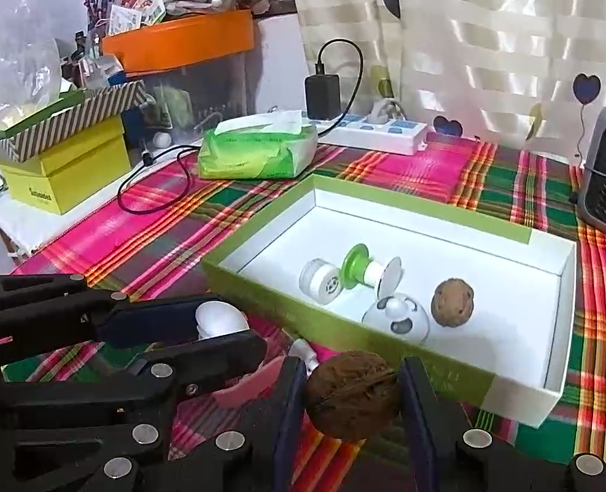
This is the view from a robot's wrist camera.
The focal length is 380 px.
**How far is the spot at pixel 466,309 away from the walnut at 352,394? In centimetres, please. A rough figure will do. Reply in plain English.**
Measured in 3D, the distance from the spot at pixel 466,309 to the walnut at 352,394 is 14cm.

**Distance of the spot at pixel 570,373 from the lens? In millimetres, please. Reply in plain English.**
Measured from the camera, the spot at pixel 570,373 is 182mm away.

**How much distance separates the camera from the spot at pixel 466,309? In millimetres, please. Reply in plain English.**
The z-distance from the camera to the spot at pixel 466,309 is 216mm.

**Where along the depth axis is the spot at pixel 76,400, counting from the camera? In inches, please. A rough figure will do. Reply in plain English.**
The depth of the spot at pixel 76,400 is 3in.

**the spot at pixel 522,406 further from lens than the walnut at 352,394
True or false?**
true

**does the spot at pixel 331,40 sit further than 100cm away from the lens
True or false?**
false

